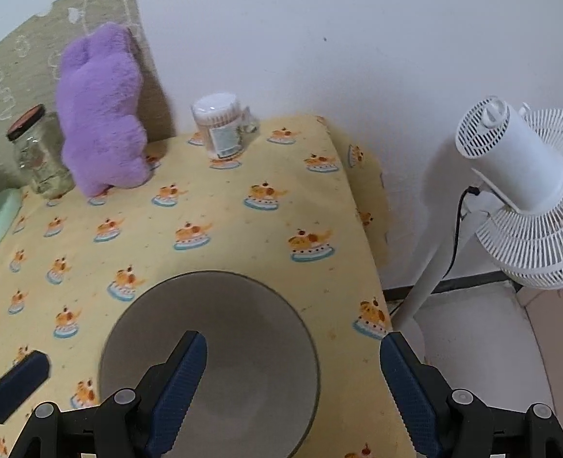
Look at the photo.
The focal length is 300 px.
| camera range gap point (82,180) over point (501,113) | 7.0 cm |
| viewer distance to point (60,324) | 23.7 cm |
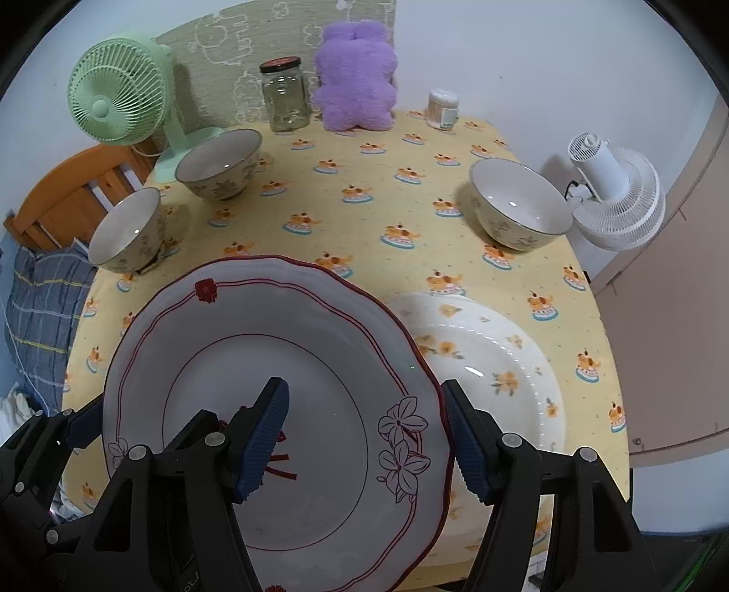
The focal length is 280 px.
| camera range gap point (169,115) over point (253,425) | 22.9 cm |
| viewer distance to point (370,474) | 10.7 cm |
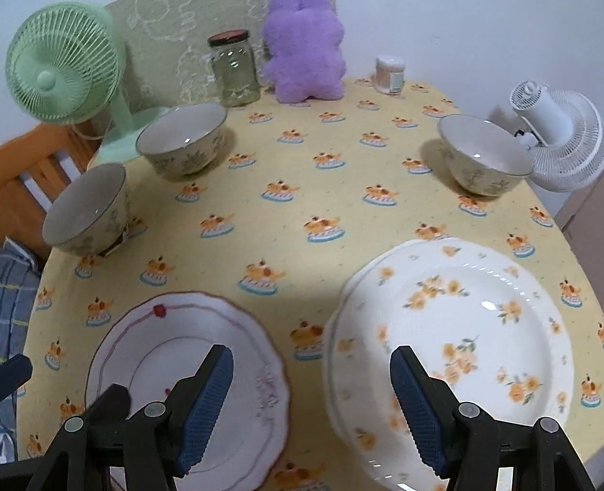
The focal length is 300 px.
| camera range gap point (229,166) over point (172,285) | 10.7 cm |
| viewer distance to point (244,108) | 48.9 cm |
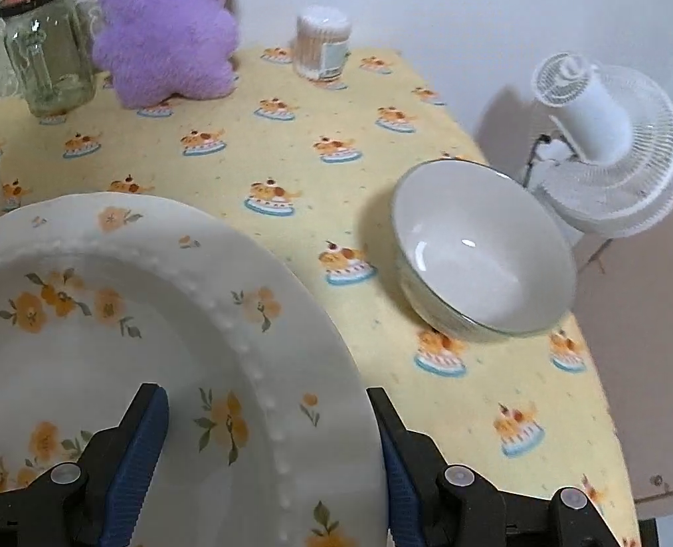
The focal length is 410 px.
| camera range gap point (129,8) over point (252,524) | 18.7 cm |
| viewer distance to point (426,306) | 22.1 cm |
